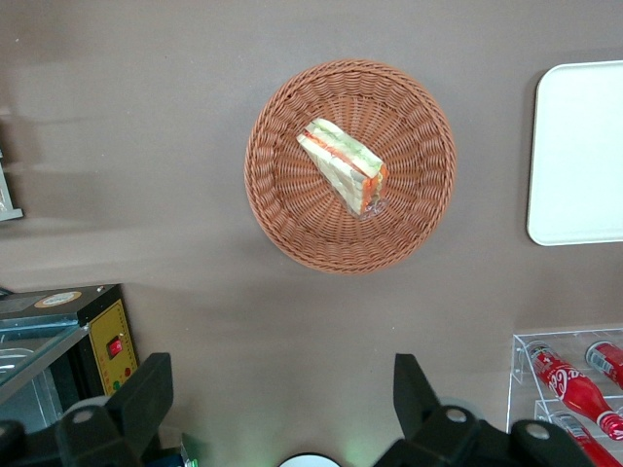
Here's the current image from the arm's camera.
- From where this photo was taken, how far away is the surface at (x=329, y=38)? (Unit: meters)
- It's about 0.54m away.
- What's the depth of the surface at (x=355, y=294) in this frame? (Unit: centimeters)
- It's 62cm away.
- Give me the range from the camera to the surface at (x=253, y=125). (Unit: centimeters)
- 51cm from the camera.
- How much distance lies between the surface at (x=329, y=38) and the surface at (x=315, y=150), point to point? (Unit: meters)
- It comes to 0.17m.
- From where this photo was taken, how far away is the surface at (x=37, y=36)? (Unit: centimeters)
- It's 54cm away.
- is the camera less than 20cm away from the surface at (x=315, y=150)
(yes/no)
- No
